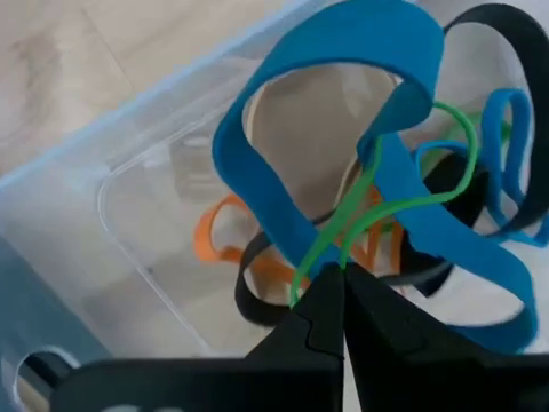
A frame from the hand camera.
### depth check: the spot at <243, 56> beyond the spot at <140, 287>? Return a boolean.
False

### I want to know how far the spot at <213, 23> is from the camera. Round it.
About 5 in.

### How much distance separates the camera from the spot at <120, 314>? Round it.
About 7 in.

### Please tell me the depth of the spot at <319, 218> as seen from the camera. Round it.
About 6 in.

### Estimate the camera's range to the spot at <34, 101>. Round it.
About 6 in.

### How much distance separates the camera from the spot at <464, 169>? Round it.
About 5 in.

